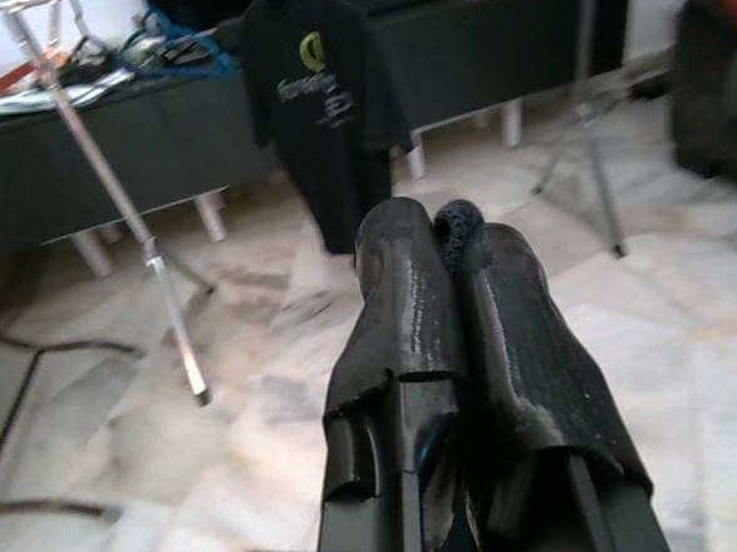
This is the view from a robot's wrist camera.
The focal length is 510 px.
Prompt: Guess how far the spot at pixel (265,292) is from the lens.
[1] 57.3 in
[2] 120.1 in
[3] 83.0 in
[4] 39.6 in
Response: 1

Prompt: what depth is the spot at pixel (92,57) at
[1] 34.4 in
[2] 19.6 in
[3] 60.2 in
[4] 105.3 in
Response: 3

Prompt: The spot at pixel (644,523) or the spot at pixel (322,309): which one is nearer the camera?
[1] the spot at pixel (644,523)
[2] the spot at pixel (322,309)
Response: 1

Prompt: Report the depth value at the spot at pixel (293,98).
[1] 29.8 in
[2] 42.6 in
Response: 2

